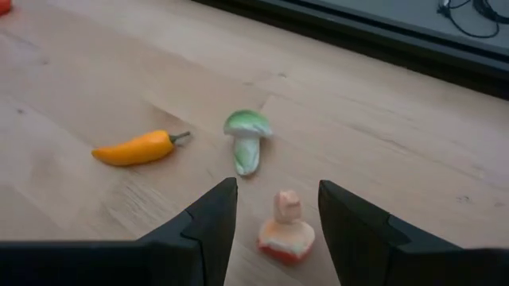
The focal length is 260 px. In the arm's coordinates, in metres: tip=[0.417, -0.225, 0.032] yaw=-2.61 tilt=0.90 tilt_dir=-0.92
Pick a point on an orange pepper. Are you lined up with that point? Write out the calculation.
Orange pepper: at (136, 148)
Going straight down, the gripper lands at: (284, 207)
Offset right in the picture ≈ -0.087 m
Offset up in the picture ≈ 0.037 m
Picture right, in the arm's axes = (cos(yaw), sin(yaw)) = (cos(-2.61), sin(-2.61)) = (-0.862, -0.507)
Picture up, in the arm's axes = (-sin(yaw), cos(yaw)) = (0.507, -0.862)
Move = offset right × picture right + offset up × picture up = -0.087 × (-0.862, -0.507) + 0.037 × (0.507, -0.862) = (0.094, 0.012) m
Goal = tip + move = (0.417, -0.225) + (0.094, 0.012) = (0.511, -0.213) m
Distance to move = √(0.094² + 0.012²) = 0.095 m
Lined up (within 0.02 m)? 0.095 ≥ 0.02, so no
